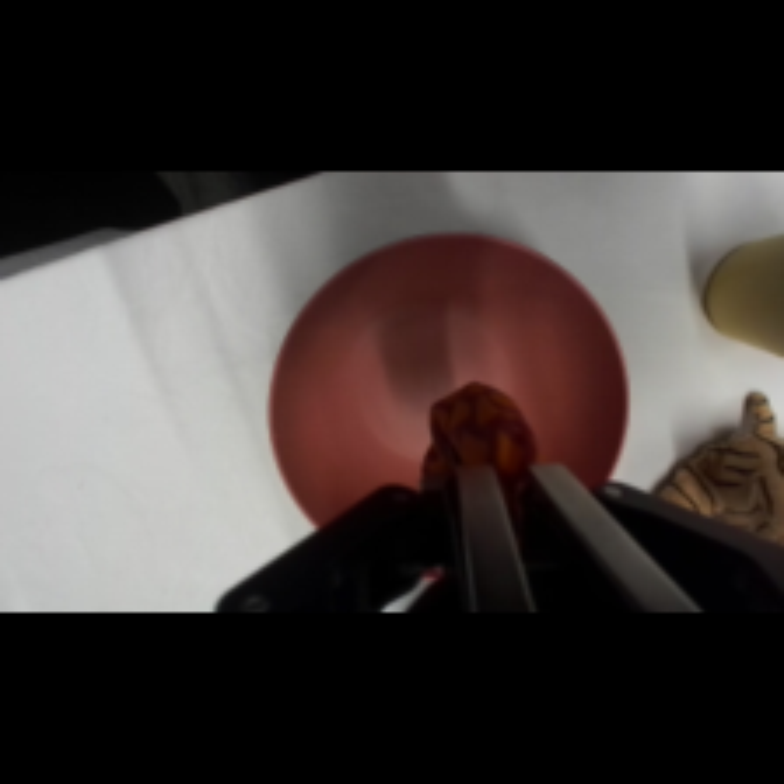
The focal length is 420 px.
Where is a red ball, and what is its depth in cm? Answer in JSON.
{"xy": [477, 428], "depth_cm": 13.8}
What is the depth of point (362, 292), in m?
0.221
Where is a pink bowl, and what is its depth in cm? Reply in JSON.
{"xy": [376, 393], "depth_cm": 26.2}
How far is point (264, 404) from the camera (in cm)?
26.6
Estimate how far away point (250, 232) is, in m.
0.243
